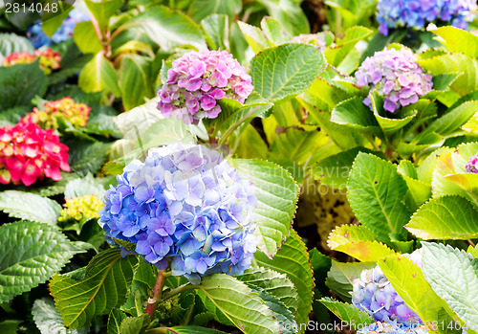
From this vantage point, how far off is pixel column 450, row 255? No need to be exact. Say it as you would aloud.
twenty-nine inches
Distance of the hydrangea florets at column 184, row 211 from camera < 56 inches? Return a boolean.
true
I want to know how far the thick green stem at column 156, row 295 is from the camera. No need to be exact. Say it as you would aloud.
thirty-one inches
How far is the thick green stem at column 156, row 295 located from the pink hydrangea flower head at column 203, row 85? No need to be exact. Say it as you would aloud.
ten inches
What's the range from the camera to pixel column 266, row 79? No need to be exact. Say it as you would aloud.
thirty-seven inches
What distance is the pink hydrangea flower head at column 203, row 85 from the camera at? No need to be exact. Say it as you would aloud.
thirty-four inches
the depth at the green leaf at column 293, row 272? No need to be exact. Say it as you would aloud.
thirty-five inches
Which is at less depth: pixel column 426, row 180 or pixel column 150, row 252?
pixel column 150, row 252
